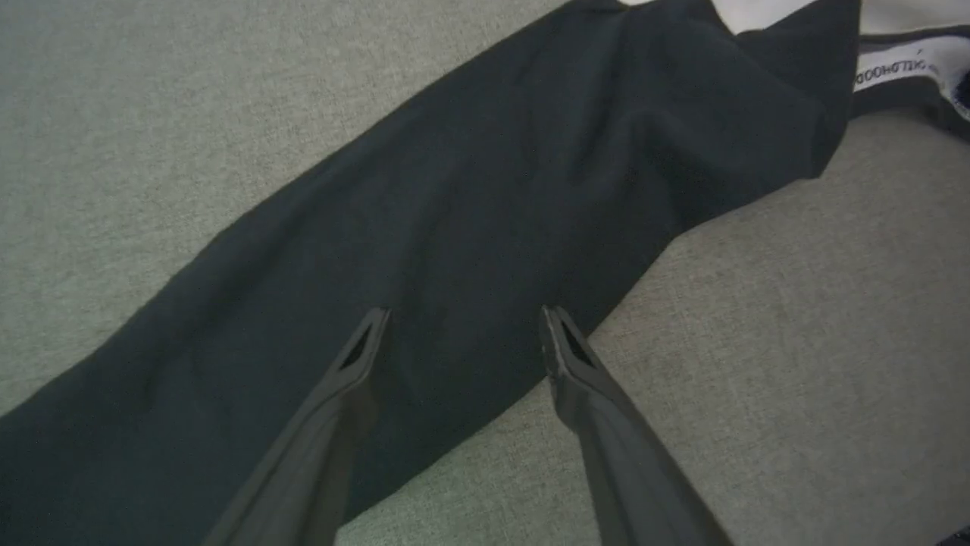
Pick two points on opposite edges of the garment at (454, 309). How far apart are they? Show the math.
Physical size ≈ 12.1 cm
Opposite edges: (339, 150), (519, 397)
Size in the image = √((519 - 339)² + (397 - 150)²) = 306 px
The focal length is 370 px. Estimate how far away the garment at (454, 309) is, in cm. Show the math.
Depth = focal length × physical size / size in the image = 370 × 12.1 / 306 = 14.6 cm
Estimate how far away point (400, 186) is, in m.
0.15
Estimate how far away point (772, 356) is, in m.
0.15
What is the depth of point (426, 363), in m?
0.14
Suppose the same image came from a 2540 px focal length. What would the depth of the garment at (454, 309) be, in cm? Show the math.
Depth = focal length × physical size / size in the image = 2540 × 12.1 / 306 = 100.4 cm
